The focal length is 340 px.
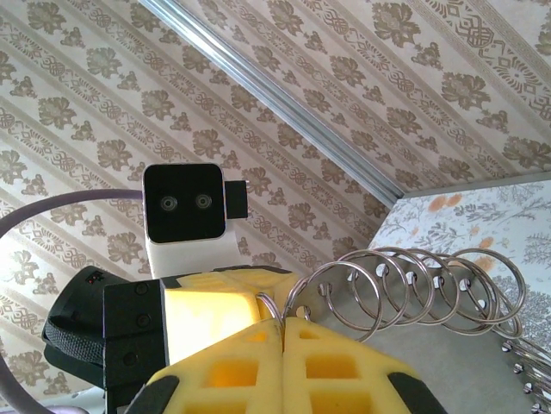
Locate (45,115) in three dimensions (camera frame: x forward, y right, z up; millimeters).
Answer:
(671, -470, 184)

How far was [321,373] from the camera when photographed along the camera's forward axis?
7.2cm

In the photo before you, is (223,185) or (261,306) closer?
(261,306)

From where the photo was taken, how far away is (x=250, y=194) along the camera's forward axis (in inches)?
30.26

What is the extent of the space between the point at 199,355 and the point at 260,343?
0.01 m

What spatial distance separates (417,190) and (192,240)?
707mm

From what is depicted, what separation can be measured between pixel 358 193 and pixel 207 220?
0.69m

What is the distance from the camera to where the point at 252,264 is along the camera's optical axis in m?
0.76

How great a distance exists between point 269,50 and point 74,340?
617 mm

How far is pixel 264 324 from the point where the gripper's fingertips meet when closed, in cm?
1.1

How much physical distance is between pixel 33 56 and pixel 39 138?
0.545 feet

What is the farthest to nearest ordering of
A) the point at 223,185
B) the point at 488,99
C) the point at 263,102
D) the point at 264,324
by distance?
the point at 263,102 → the point at 488,99 → the point at 223,185 → the point at 264,324

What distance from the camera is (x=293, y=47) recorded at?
61.7 cm

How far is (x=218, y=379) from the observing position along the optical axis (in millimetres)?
71

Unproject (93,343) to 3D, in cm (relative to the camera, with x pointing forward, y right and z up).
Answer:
(20.7, -11.5, -8.5)

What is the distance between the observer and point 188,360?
0.227 feet

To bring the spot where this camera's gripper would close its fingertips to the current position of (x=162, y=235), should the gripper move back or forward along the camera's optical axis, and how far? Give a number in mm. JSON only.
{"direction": "forward", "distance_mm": 83}

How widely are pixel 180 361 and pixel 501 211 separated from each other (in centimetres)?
54.5

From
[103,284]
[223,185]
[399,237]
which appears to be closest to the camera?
[223,185]

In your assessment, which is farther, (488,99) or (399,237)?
(399,237)

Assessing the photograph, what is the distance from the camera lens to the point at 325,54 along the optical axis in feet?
1.91

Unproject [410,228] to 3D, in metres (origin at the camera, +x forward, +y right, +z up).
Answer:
(0.662, 0.261, -0.044)

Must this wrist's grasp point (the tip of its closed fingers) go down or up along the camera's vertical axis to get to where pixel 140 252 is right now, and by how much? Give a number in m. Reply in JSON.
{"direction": "down", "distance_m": 0.060}

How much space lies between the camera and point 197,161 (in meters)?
0.74

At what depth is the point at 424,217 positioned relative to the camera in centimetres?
64.9

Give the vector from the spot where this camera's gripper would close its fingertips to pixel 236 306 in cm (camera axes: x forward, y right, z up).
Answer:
(0.6, -1.3, 0.6)

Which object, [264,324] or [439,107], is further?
[439,107]
